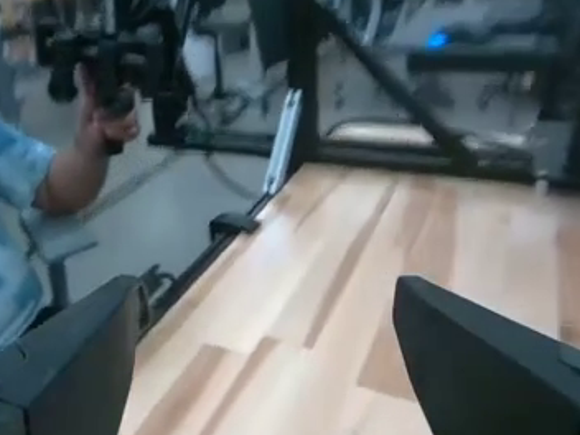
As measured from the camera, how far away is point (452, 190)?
2.323ft

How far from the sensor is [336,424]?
0.39 metres

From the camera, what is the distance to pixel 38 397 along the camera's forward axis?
58mm

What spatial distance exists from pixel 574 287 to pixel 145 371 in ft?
1.27

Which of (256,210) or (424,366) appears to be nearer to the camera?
(424,366)

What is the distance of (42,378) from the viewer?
0.06 meters

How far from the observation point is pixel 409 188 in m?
0.72

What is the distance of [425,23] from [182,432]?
125.4cm

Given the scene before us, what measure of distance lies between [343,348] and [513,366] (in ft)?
1.27

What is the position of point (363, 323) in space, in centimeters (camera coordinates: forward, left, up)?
(48.0, -6.1, -9.2)

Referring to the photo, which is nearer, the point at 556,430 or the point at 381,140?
the point at 556,430

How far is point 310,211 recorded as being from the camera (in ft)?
2.19

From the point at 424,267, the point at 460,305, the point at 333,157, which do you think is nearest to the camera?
the point at 460,305

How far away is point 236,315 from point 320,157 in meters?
0.36

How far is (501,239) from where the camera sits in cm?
59.9

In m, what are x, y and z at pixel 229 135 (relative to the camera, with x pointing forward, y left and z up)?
(0.877, 0.101, 0.135)

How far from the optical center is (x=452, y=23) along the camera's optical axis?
4.239 ft

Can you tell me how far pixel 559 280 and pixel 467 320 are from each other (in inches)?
19.49

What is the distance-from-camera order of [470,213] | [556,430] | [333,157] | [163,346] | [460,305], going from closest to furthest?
[556,430] < [460,305] < [163,346] < [470,213] < [333,157]

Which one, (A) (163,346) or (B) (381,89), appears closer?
(A) (163,346)

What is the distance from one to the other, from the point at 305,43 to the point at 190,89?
229mm

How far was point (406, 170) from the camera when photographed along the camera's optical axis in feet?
2.49

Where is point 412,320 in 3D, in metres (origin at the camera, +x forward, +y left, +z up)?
(0.103, -0.022, -0.019)
